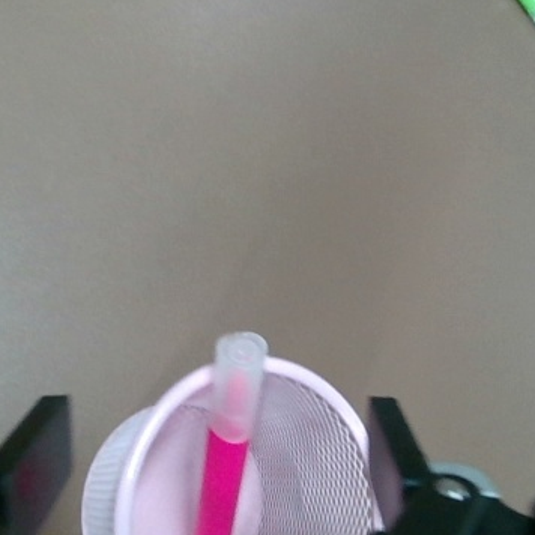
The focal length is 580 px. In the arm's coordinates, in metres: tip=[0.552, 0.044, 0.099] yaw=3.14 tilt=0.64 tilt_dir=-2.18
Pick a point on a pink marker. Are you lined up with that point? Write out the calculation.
Pink marker: at (223, 475)
Going straight down, the gripper lands at: (163, 428)
Gap right in the picture ≈ 0.015 m
Gap up in the picture ≈ -0.017 m
Picture right, in the arm's axes = (cos(yaw), sin(yaw)) = (cos(3.14), sin(3.14)) = (-1.000, 0.002)
Picture up, in the arm's axes = (-sin(yaw), cos(yaw)) = (-0.002, -1.000)
Move = gap right · picture right + gap up · picture up = 0.015 · (-1.000, 0.002) + (-0.017) · (-0.002, -1.000) = (-0.015, 0.017) m
Goal = tip + move = (0.552, 0.044) + (-0.015, 0.017) = (0.537, 0.061) m
Distance to move = √((-0.015)² + 0.017²) = 0.023 m
Lined up (within 0.02 m)? 0.023 ≥ 0.02, so no
